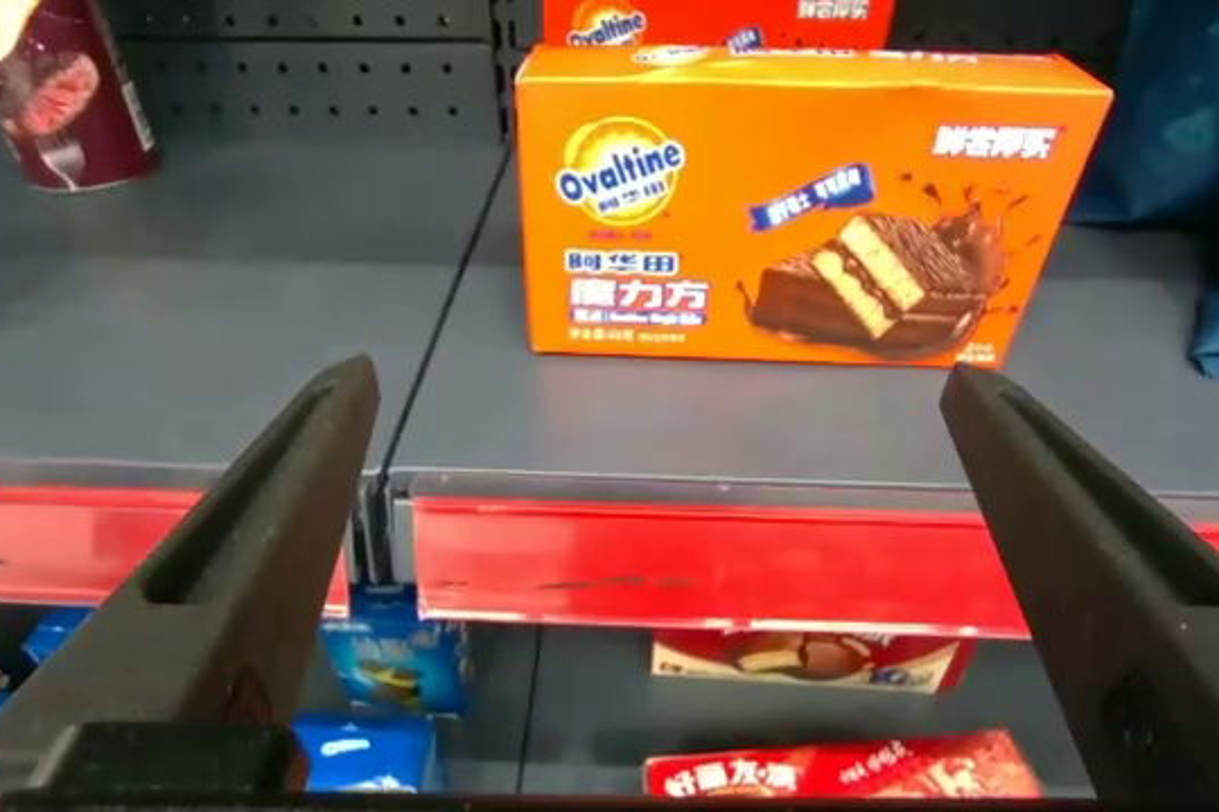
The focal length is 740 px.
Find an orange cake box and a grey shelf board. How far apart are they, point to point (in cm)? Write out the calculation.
Orange cake box: pixel (793, 204), depth ~ 24.7 cm
Grey shelf board: pixel (619, 713), depth ~ 61.3 cm
Gap across the image ~ 33.0 cm
Depth gap = 61.3 - 24.7 = 36.6 cm
Straight-line distance = sqrt(gap across the image**2 + depth gap**2) = sqrt(33.0**2 + 36.6**2) = 49.3 cm
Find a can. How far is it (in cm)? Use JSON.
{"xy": [37, 43], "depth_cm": 36.0}
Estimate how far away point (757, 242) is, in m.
0.256
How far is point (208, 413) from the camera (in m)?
0.259
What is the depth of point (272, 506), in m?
0.087
